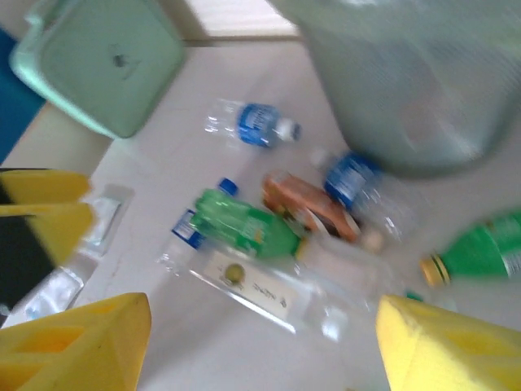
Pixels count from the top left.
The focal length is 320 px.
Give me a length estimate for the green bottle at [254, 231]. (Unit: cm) approx. 13.9 cm
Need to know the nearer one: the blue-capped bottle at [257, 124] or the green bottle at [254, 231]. the green bottle
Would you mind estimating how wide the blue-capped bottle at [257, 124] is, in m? approx. 0.062 m
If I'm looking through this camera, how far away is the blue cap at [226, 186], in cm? approx. 48.0 cm
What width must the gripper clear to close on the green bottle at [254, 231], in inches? approx. 2.1 in
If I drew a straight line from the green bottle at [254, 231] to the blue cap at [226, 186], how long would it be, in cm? approx. 11.7 cm
